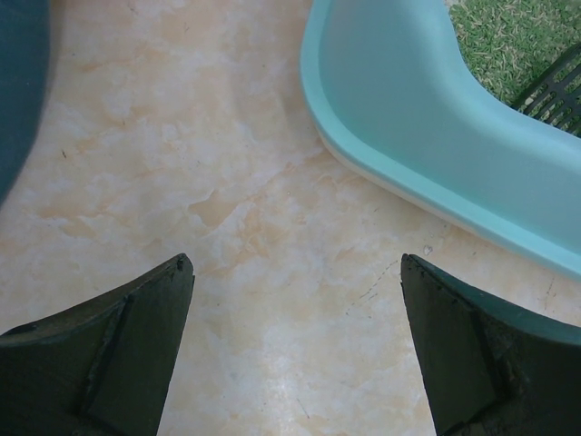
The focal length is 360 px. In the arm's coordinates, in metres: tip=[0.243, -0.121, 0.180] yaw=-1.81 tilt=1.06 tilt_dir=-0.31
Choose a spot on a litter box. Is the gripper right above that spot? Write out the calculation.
Litter box: pixel (402, 113)
Going straight down, the gripper lands at: (278, 275)
Offset right in the picture ≈ 0.064 m
Offset up in the picture ≈ 0.088 m
Picture right, in the arm's axes = (cos(yaw), sin(yaw)) = (cos(-1.81), sin(-1.81)) = (-0.237, -0.972)
Picture up, in the arm's axes = (-sin(yaw), cos(yaw)) = (0.972, -0.237)
Move = offset right * picture right + offset up * picture up = 0.064 * (-0.237, -0.972) + 0.088 * (0.972, -0.237) = (0.070, -0.083) m
Target = tip + move = (0.243, -0.121) + (0.070, -0.083) = (0.313, -0.204) m
Length of the move = sqrt(0.070^2 + (-0.083)^2) = 0.109 m
Lined up (within 0.02 m)? 0.109 >= 0.02, so no
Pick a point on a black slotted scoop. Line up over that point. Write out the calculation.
Black slotted scoop: pixel (551, 100)
Going straight down, the gripper lands at: (278, 275)
Offset right in the picture ≈ 0.263 m
Offset up in the picture ≈ 0.166 m
Picture right, in the arm's axes = (cos(yaw), sin(yaw)) = (cos(-1.81), sin(-1.81)) = (-0.237, -0.972)
Picture up, in the arm's axes = (-sin(yaw), cos(yaw)) = (0.972, -0.237)
Move = offset right * picture right + offset up * picture up = 0.263 * (-0.237, -0.972) + 0.166 * (0.972, -0.237) = (0.099, -0.295) m
Target = tip + move = (0.243, -0.121) + (0.099, -0.295) = (0.342, -0.416) m
Length of the move = sqrt(0.099^2 + (-0.295)^2) = 0.311 m
Lined up to begin with (within 0.02 m)? 0.311 >= 0.02, so no
